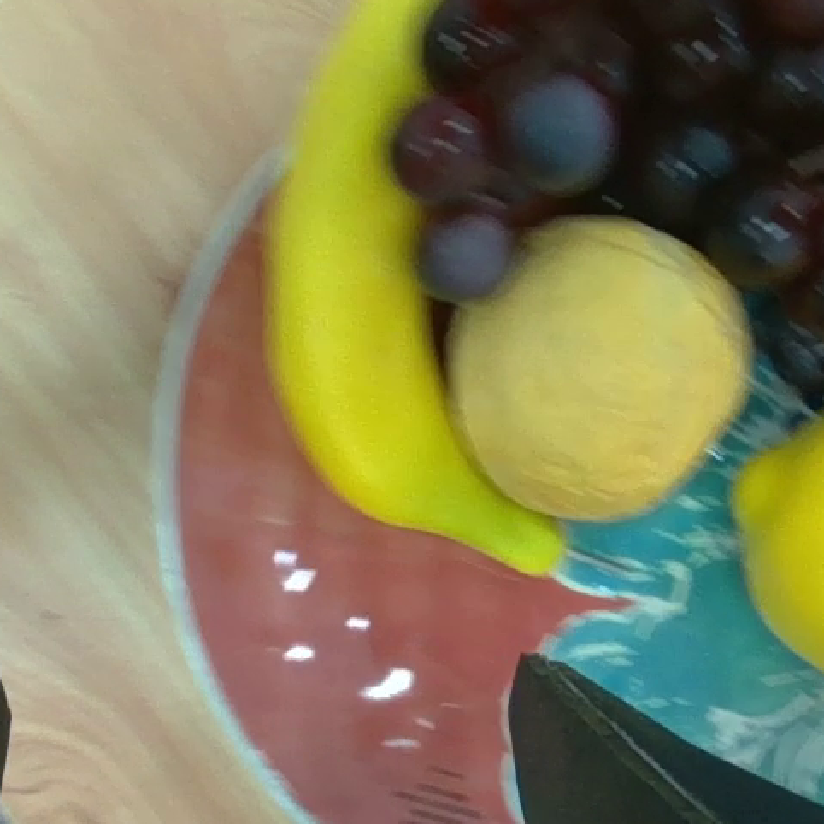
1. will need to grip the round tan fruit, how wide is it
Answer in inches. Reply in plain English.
To grasp the round tan fruit, the gripper must open about 2.2 inches.
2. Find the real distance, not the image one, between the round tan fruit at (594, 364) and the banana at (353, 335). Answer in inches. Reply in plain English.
Taking depth into account, the round tan fruit and the banana are 1.9 inches apart.
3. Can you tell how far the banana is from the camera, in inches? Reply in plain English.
The estimated depth of the banana from the camera is 8.8 inches.
